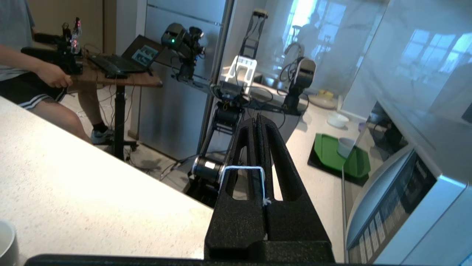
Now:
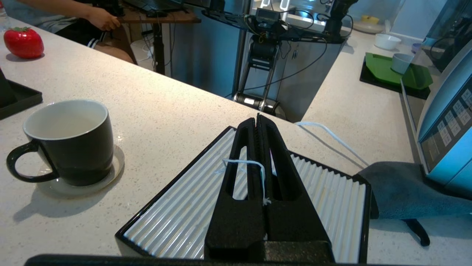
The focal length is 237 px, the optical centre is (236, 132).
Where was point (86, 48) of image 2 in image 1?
[34, 118]
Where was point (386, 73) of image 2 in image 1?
[331, 157]
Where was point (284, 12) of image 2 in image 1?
[247, 86]
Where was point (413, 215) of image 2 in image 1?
out of view
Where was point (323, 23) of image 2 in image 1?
[283, 97]
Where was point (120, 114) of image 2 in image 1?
[48, 209]
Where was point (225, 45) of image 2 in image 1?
[193, 105]
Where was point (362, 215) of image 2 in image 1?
out of view
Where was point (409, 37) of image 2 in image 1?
[356, 115]
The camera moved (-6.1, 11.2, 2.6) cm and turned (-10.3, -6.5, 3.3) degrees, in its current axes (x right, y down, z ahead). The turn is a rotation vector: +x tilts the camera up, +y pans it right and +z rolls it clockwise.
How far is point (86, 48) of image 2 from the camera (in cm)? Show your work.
In image 1: (34, 118)
Lens distortion: small
Corrected for the turn = (34, 118) rotated by (10.3, 6.5, -3.3) degrees = (71, 88)
Shift in y = 88 - 48 = 40 px
Pixels from centre = 88 - 132 = -44 px
Depth = (focal length * move down - pixels from centre * move ahead) / shift = (237 * 11.2 - (-44) * 2.6) / 40 = (2654.4 - (-114.4)) / 40 = 2768.8 / 40 = 69.2 cm
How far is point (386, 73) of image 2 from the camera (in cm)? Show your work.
In image 1: (331, 157)
Lens distortion: small
Corrected for the turn = (331, 157) rotated by (10.3, 6.5, -3.3) degrees = (364, 108)
Shift in y = 108 - 73 = 35 px
Pixels from centre = 108 - 132 = -24 px
Depth = (focal length * move down - pixels from centre * move ahead) / shift = (237 * 11.2 - (-24) * 2.6) / 35 = (2654.4 - (-62.4)) / 35 = 2716.8 / 35 = 77.6 cm
